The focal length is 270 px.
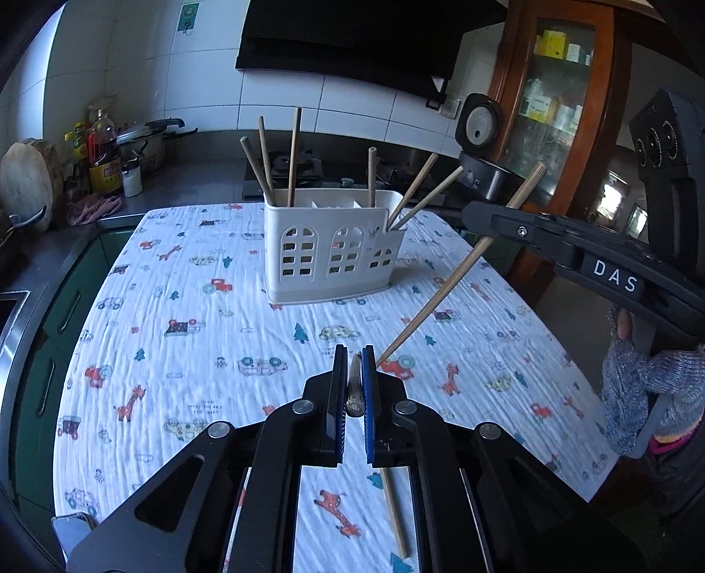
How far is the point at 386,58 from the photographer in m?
0.795

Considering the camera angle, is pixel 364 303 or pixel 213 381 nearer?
pixel 213 381

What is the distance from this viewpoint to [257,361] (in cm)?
28.6

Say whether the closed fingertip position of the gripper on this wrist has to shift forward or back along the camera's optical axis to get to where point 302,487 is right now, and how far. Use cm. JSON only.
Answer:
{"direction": "forward", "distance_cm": 5.8}

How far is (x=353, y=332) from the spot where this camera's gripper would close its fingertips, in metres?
0.222

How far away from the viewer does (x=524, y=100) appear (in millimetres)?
920

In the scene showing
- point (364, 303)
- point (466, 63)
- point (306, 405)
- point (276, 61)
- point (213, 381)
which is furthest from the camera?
point (466, 63)

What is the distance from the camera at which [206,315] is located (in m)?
0.320

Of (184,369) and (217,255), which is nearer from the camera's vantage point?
(184,369)

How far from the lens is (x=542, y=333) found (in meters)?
0.422

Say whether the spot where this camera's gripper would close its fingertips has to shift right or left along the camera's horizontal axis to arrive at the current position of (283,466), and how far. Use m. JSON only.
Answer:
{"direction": "left", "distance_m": 0.017}

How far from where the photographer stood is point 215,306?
13.14 inches

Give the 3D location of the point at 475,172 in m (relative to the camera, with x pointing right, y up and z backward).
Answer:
(0.498, 0.468, -0.982)

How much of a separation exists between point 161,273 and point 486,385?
0.514m

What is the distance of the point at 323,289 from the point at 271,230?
11.5 cm

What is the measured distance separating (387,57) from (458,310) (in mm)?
1011

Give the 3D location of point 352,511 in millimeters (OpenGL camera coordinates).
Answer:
(-3, -200, -178)

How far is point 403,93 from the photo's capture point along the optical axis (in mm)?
988

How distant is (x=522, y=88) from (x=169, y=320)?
5.230ft

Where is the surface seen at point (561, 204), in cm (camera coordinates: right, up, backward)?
(84.9, 33.1, -84.8)

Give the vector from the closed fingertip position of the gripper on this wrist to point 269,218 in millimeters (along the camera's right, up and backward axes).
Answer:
(-97, 109, -159)

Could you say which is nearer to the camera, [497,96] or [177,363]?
[177,363]

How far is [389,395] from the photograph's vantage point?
0.089 m

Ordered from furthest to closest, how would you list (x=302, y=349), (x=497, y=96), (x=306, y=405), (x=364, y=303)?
(x=497, y=96) > (x=364, y=303) > (x=302, y=349) > (x=306, y=405)

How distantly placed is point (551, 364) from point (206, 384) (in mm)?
509

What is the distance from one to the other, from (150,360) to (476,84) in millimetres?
1607

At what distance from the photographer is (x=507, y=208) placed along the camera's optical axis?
0.129 meters
